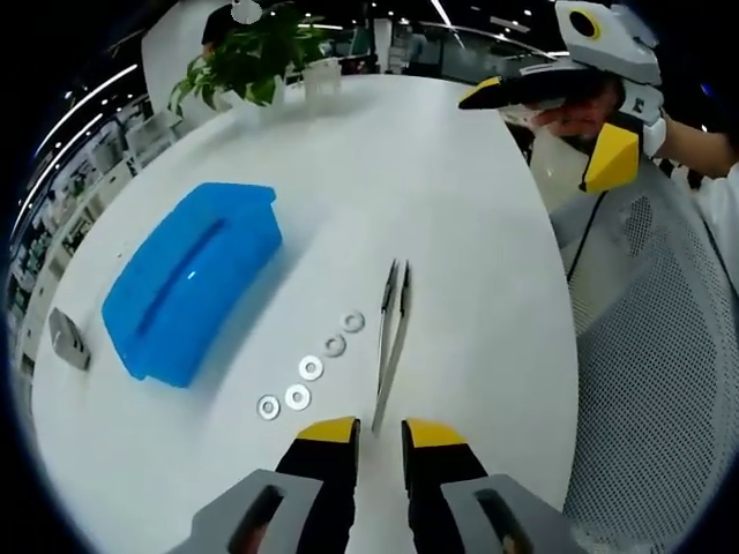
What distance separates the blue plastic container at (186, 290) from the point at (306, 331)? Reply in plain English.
Best guess: 8.6 cm.
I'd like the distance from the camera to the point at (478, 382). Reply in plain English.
14.0 cm from the camera.
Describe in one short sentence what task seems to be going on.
Someone seems to be using hand-held grippers to pick up tweezers, perhaps to move small rings.
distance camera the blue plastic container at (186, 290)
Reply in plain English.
Close to 11.4 cm.
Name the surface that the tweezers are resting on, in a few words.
a white tabletop
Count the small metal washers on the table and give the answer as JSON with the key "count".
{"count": 5}
